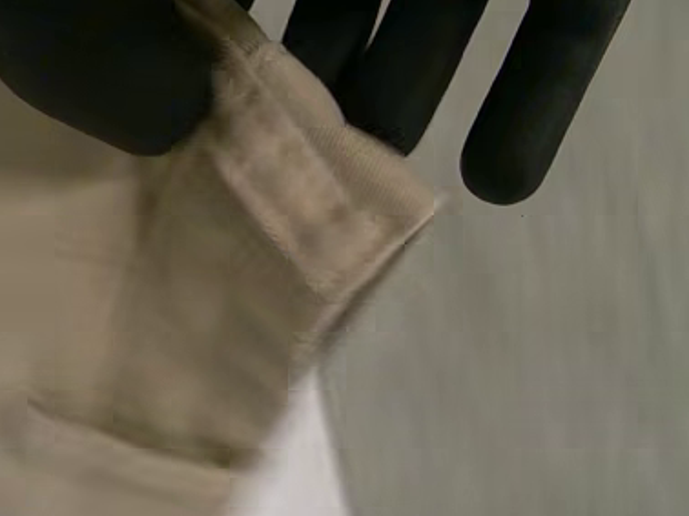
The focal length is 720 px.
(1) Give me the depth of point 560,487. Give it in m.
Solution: 0.658 m
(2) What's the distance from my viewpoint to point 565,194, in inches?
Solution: 24.0 in
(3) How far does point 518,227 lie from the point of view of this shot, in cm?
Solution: 62.4 cm
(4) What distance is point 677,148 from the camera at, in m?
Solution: 0.581 m
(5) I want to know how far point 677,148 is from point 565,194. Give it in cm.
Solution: 9.0 cm
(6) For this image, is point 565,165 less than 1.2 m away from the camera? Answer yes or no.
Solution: yes
